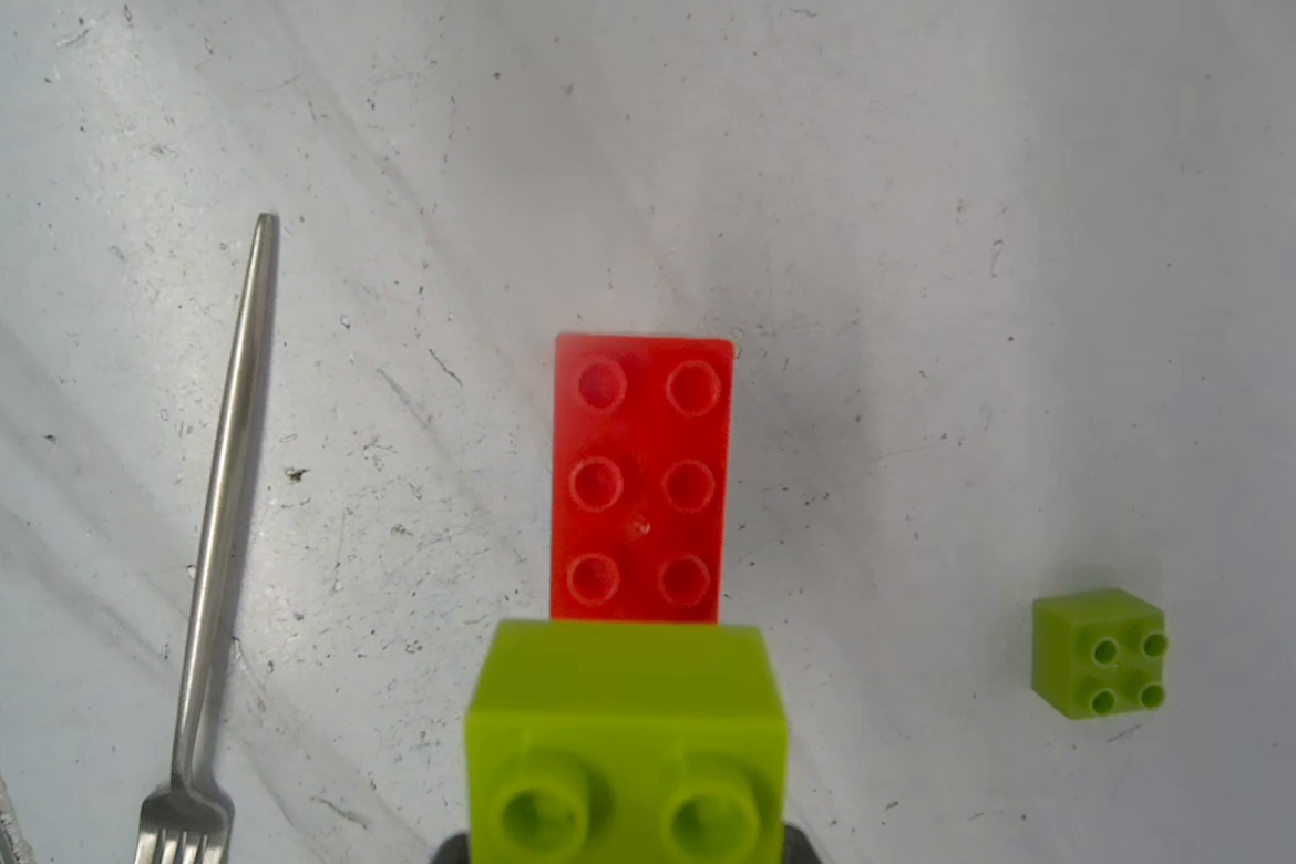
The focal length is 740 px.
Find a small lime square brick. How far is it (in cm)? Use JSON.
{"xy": [1097, 654], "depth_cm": 23.7}
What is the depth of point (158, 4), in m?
0.20
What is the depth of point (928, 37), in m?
0.22
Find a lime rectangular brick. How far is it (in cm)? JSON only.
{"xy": [624, 739], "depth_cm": 7.8}
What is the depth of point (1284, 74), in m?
0.23
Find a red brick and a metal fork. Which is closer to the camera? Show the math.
Red brick: at (645, 473), depth ≈ 13.5 cm
Metal fork: at (219, 590), depth ≈ 22.0 cm
Compare the depths: 13.5 < 22.0
Closer: red brick
